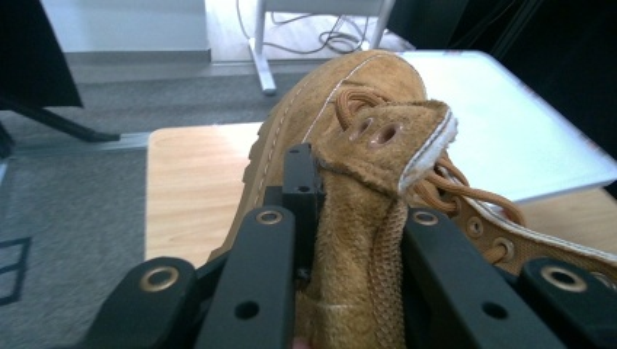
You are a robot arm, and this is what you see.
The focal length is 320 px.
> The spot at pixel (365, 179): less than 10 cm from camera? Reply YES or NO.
YES
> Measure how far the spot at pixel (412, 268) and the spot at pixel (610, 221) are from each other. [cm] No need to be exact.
71 cm
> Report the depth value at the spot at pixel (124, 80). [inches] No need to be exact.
57 in
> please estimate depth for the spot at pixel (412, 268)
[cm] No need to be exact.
7 cm
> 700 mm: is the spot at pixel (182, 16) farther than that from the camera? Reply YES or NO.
YES
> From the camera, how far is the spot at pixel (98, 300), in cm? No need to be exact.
88 cm
